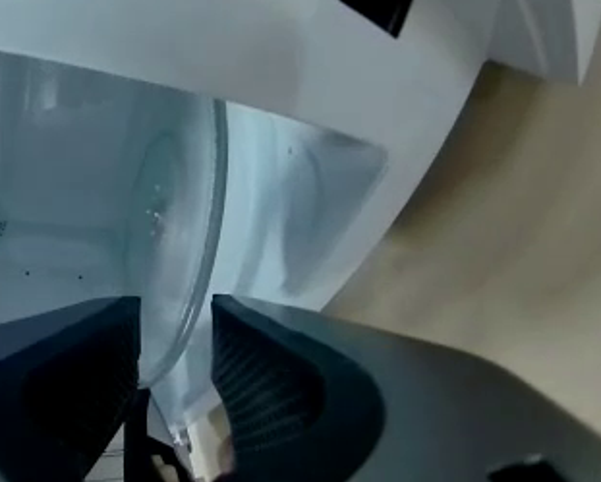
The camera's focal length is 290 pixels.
Check which of the spot at pixel [49, 273] and the spot at pixel [4, 268] is farther from the camera.
the spot at pixel [49, 273]
How far from the camera would you say the spot at pixel [354, 150] is?
~0.127m
Who's closer to the camera, the spot at pixel [76, 177] or the spot at pixel [263, 84]?
the spot at pixel [263, 84]
does the spot at pixel [402, 51] sit closer to the lens than the spot at pixel [101, 194] does
yes
Please estimate how far the spot at pixel [76, 177] lies from the spot at pixel [263, 84].
~0.301m
